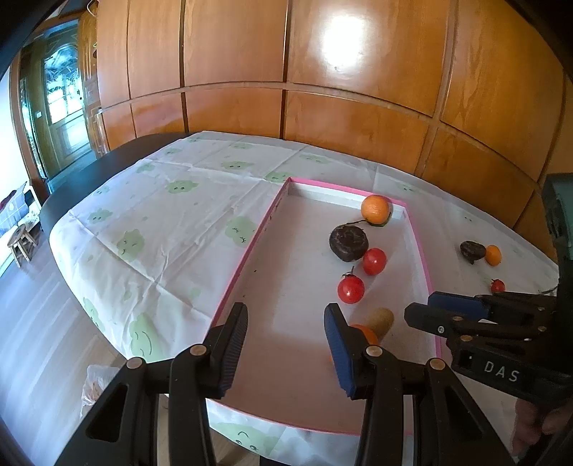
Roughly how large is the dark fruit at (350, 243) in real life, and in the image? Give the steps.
Actual size ≈ 4.3 cm
Edge pixels: (334, 228), (362, 255)
Size in pixels = √((362 − 334)² + (255 − 228)²) = 39 px
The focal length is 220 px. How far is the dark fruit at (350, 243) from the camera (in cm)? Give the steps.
Depth = focal length × actual size / size in pixels = 220 × 4.3 / 39 = 24.3 cm
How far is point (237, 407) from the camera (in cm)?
13.2
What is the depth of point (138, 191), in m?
0.345
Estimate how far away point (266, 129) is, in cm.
55.6
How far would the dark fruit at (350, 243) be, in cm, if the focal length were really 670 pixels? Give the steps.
Depth = focal length × actual size / size in pixels = 670 × 4.3 / 39 = 73.9 cm
